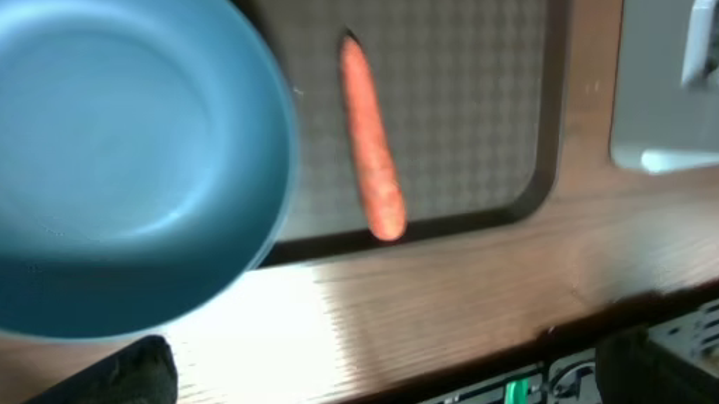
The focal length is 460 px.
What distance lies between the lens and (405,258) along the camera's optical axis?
35.2 centimetres

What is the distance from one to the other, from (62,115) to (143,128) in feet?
0.13

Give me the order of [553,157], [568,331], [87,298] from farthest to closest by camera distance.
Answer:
[568,331] → [553,157] → [87,298]

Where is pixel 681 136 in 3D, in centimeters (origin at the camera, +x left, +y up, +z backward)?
(-23.7, 4.8, -32.1)

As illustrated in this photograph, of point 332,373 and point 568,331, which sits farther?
point 568,331

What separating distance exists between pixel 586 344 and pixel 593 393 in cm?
5.1

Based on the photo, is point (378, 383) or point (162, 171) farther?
point (378, 383)

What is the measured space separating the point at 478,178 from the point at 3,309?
304 millimetres

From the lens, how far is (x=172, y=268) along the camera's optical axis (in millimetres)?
280

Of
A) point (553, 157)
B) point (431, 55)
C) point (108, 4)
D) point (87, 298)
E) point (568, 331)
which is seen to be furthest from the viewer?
point (568, 331)

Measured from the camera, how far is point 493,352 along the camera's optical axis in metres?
0.41

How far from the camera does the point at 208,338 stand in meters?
0.32

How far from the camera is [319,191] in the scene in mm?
314

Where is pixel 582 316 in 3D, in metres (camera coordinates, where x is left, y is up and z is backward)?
(-0.215, -0.111, -0.431)

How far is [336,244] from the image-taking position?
329 mm

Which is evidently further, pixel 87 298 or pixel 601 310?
pixel 601 310

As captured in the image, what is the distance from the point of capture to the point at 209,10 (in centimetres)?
23.1

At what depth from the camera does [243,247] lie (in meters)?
0.27

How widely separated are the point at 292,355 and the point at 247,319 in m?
0.05

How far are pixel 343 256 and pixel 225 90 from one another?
136 mm

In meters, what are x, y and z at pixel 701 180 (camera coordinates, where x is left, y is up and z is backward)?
(-0.337, 0.021, -0.430)

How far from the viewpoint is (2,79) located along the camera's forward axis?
243 mm

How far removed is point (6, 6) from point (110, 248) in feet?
0.45
